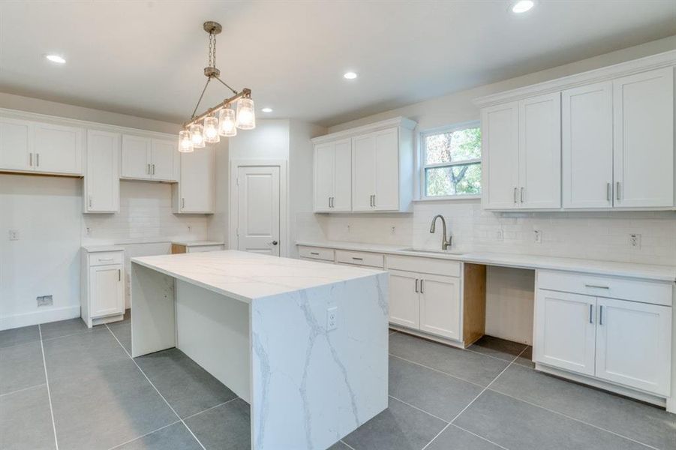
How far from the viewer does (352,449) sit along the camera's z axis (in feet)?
6.03

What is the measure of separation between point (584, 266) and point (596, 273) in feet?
0.30

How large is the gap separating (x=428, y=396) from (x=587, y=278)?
57.8 inches

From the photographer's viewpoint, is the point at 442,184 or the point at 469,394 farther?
the point at 442,184

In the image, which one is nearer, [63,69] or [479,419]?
[479,419]

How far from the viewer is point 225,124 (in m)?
2.26

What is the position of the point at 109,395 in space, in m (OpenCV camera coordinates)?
(-1.65, 1.23, 2.40)

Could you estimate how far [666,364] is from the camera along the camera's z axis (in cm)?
217

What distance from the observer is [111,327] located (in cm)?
389

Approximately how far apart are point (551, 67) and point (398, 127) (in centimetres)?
155

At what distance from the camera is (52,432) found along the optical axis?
199 cm

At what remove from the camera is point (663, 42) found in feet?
8.52

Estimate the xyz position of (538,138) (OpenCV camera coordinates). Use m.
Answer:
(1.75, -0.76, 2.90)

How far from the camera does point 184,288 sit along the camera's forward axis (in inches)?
120

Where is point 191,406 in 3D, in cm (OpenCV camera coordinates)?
(-100, 125, 227)

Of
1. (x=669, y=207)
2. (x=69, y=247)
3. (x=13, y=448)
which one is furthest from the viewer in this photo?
(x=69, y=247)

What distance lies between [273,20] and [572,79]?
2406mm

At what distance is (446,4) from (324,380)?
8.14ft

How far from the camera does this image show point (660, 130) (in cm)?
237

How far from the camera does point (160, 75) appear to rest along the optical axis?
3270 mm

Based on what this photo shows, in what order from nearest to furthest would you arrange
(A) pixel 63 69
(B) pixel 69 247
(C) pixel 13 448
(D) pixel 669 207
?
(C) pixel 13 448, (D) pixel 669 207, (A) pixel 63 69, (B) pixel 69 247

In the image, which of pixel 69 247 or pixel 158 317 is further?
pixel 69 247

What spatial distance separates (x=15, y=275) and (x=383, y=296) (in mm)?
4376
